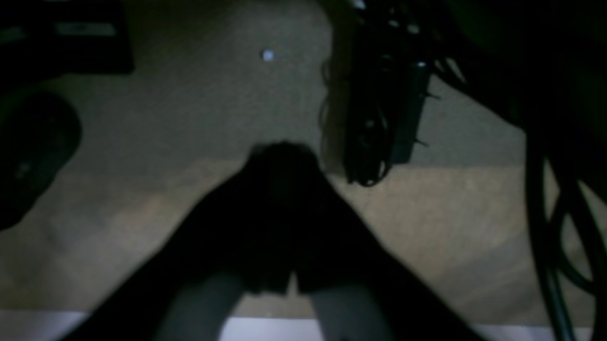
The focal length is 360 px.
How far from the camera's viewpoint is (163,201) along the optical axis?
2.631ft

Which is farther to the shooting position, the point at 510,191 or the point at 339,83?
the point at 510,191

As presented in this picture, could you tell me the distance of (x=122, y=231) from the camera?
2.783 ft

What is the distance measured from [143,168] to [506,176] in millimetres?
778

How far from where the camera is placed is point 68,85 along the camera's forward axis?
0.647 metres

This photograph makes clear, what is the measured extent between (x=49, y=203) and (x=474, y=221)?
99.7 cm

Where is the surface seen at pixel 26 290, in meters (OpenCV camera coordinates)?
(-0.811, 0.352, 0.968)

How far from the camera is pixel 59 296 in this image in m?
0.989

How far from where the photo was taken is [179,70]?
636 millimetres

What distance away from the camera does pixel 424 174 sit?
789 mm

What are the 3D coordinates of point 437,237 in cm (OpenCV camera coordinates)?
(32.2, 16.2, 89.2)

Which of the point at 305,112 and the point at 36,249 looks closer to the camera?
the point at 305,112

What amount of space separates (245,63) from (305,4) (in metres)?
0.138

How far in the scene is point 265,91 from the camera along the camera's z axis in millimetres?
667

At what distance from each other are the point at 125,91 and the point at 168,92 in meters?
0.082

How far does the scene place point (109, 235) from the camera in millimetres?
856

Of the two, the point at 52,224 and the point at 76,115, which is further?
the point at 52,224

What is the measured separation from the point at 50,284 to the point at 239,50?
0.878 meters

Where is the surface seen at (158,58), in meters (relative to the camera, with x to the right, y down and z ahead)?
(-0.255, -0.196, 0.623)

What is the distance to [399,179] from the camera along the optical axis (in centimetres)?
79.1

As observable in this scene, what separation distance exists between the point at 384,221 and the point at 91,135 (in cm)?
66.5
